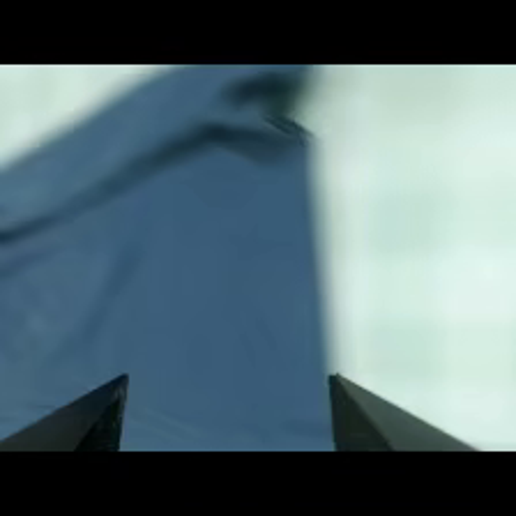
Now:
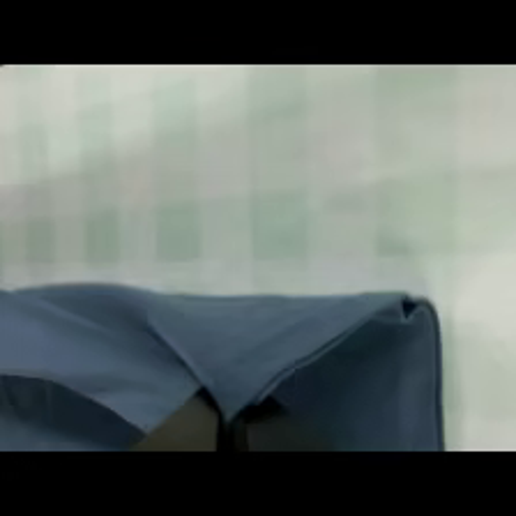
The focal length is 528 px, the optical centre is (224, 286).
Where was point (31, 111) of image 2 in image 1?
out of view
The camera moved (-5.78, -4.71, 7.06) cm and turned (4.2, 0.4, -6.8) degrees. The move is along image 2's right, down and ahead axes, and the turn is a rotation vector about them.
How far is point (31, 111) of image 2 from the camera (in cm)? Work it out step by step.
Match in image 1: out of view, so can't triangulate
Depth by eye ≈ 42.9 cm
